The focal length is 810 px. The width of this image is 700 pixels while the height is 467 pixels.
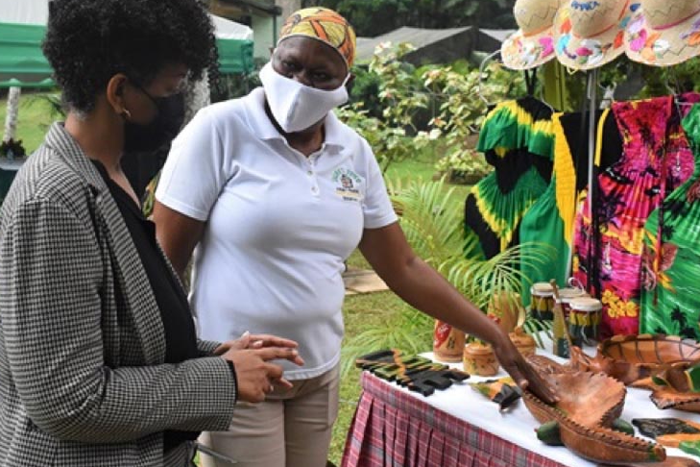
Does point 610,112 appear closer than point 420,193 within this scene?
Yes

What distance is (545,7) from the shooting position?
8.92ft

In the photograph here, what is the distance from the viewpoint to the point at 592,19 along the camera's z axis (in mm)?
2455

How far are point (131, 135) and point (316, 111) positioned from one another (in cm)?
59

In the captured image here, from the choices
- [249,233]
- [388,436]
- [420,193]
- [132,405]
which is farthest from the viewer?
[420,193]

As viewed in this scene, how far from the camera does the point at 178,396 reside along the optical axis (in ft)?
3.79

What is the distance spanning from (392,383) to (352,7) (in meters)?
27.3

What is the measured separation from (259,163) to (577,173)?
127 centimetres

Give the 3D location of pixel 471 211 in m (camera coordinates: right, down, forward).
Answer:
(0.47, -0.08, 3.13)

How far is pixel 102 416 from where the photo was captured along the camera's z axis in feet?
3.52

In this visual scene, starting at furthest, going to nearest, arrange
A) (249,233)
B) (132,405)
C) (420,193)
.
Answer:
(420,193)
(249,233)
(132,405)

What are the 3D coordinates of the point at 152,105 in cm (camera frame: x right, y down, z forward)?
(-30, -19, 122)

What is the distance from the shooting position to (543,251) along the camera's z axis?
9.13ft

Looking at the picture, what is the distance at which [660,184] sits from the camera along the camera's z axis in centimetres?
235

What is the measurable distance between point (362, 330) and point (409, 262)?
11.2 feet

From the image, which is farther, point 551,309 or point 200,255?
point 551,309

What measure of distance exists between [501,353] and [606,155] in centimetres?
86

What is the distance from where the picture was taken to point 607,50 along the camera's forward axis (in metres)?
2.46

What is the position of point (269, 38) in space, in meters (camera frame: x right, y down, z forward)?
(-2.14, -5.16, 21.57)

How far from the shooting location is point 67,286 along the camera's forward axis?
1.05m

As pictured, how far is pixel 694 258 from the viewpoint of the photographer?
225 centimetres

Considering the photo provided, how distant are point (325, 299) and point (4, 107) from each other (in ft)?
85.3

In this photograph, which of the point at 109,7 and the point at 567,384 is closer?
the point at 109,7
